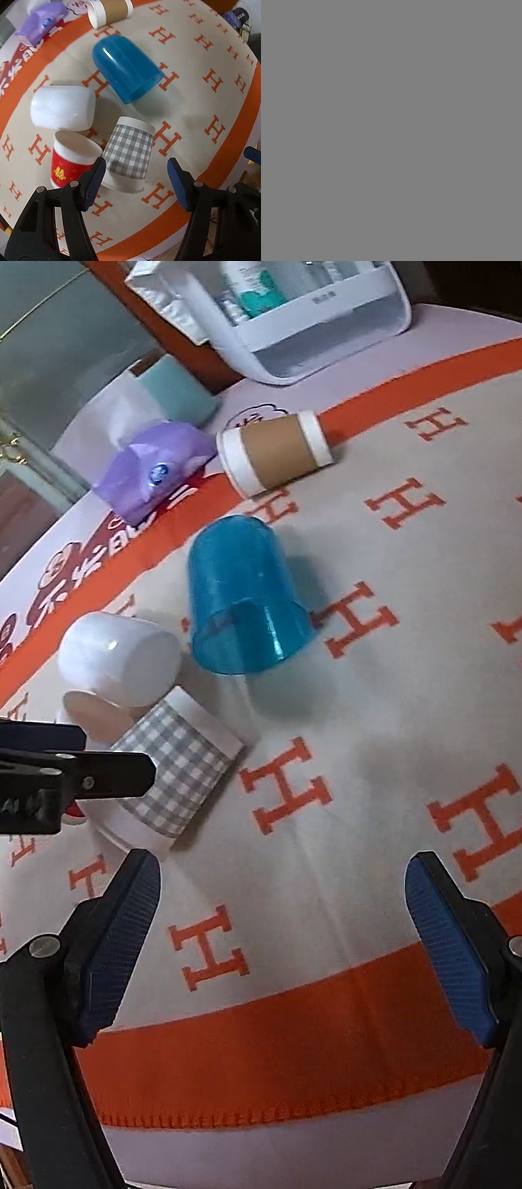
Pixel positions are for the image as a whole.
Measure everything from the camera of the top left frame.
Checking: how far is point (173, 144) from my camera right now?
A: 20.5 centimetres B: 32.6 centimetres
=> A
Of the red paper cup at (71, 160) and the orange-bordered cloth at (210, 100), which lies nearer to the camera?
A: the red paper cup B: the orange-bordered cloth
=> A
Checking: how far is the blue translucent cup at (126, 67) from my camera right now?
A: 14.4 centimetres B: 66.9 centimetres C: 31.1 centimetres
=> A
How far does the white cup at (63, 107) lie from the point of view of this shot?
A: 3.3 centimetres B: 1.6 centimetres C: 6.9 centimetres D: 14.4 centimetres
=> D
Identify the one closer to the camera: point (193, 143) or the grey-checked paper cup at (129, 153).
A: the grey-checked paper cup at (129, 153) B: point (193, 143)
=> A
